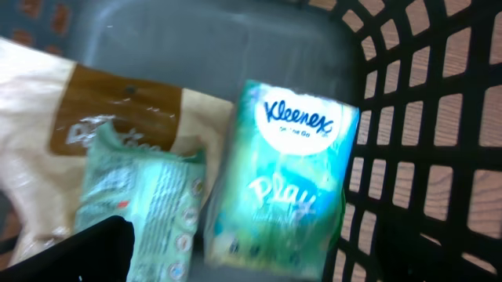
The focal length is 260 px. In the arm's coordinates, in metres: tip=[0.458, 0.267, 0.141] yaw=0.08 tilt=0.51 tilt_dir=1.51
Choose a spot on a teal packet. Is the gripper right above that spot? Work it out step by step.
Teal packet: pixel (142, 187)
Going straight down, the gripper lands at: (248, 228)
Gap right in the picture ≈ -0.061 m
Gap up in the picture ≈ 0.008 m
Picture right, in the arm's axes = (cos(yaw), sin(yaw)) = (cos(0.08), sin(0.08)) = (0.997, 0.080)
Picture up, in the arm's axes = (-sin(yaw), cos(yaw)) = (-0.080, 0.997)
Move = gap right × picture right + gap up × picture up = -0.061 × (0.997, 0.080) + 0.008 × (-0.080, 0.997) = (-0.061, 0.003) m
Goal = tip + move = (0.458, 0.267) + (-0.061, 0.003) = (0.397, 0.270) m
Distance to move = √((-0.061)² + 0.003²) = 0.061 m
Lined up (within 0.02 m)? 0.061 ≥ 0.02, so no
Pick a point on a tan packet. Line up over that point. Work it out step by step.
Tan packet: pixel (61, 97)
Going straight down, the gripper lands at: (248, 228)
Gap right in the picture ≈ -0.106 m
Gap up in the picture ≈ 0.061 m
Picture right, in the arm's axes = (cos(yaw), sin(yaw)) = (cos(0.08), sin(0.08)) = (0.997, 0.080)
Picture up, in the arm's axes = (-sin(yaw), cos(yaw)) = (-0.080, 0.997)
Move = gap right × picture right + gap up × picture up = -0.106 × (0.997, 0.080) + 0.061 × (-0.080, 0.997) = (-0.111, 0.052) m
Goal = tip + move = (0.458, 0.267) + (-0.111, 0.052) = (0.347, 0.319) m
Distance to move = √((-0.111)² + 0.052²) = 0.123 m
Already lined up (within 0.02 m)? 0.123 ≥ 0.02, so no
